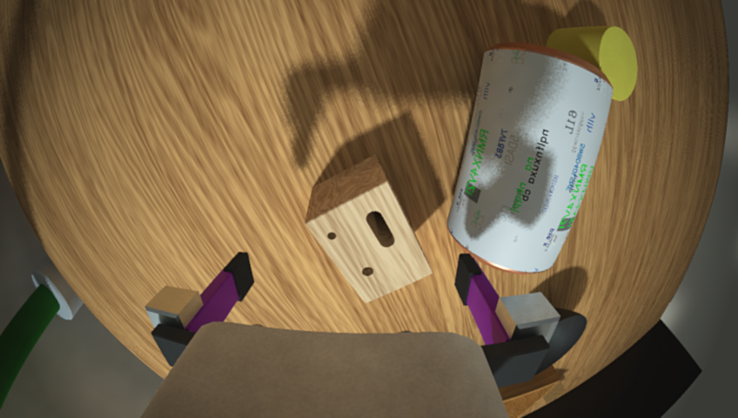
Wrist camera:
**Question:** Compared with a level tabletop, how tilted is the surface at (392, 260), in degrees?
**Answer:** 0 degrees

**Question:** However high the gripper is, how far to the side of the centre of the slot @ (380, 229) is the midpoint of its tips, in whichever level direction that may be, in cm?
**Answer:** 1.8 centimetres

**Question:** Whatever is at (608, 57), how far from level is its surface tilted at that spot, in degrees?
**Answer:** 0 degrees

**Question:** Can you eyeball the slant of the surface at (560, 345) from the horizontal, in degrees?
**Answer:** 62 degrees

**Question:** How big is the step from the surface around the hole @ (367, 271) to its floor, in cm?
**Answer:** 0.6 centimetres

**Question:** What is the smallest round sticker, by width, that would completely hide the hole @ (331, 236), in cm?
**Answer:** 0.4 centimetres

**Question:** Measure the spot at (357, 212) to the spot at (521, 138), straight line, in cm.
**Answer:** 8.2 centimetres

